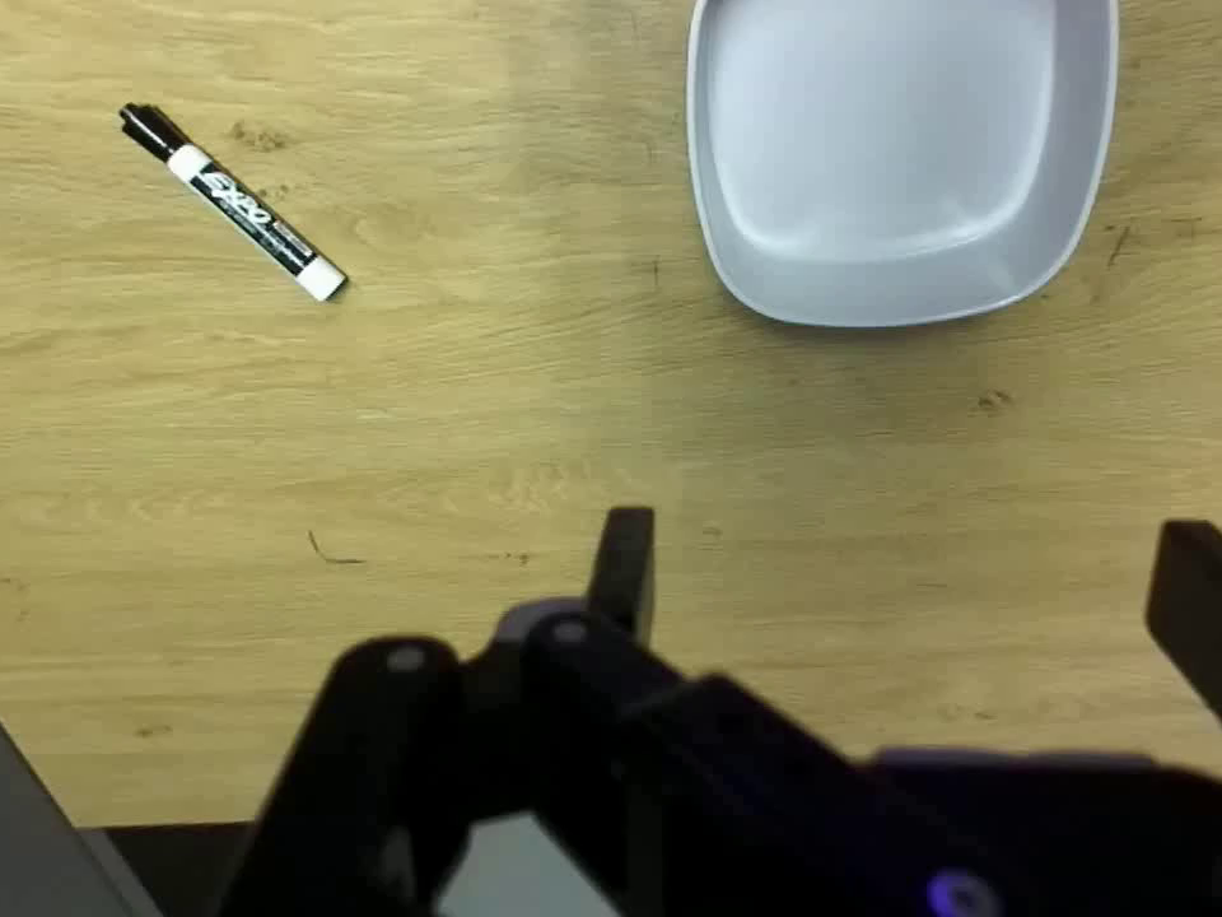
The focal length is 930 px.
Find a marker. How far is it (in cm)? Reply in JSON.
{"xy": [233, 205], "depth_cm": 46.8}
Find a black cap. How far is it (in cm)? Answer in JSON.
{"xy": [152, 131], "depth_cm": 44.8}
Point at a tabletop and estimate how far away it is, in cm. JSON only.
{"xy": [461, 420], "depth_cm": 54.3}
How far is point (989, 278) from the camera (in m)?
0.460
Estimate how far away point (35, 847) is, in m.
0.769
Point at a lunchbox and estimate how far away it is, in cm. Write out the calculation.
Pixel: (894, 142)
Edge pixels: (690, 164), (1102, 164)
Apparent span = 1102 - 690 = 412 px
Real span ≈ 18.4 cm
Distance = focal length * real span / apparent span = 930 * 18.4 / 412 = 41.5 cm
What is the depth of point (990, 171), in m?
0.456
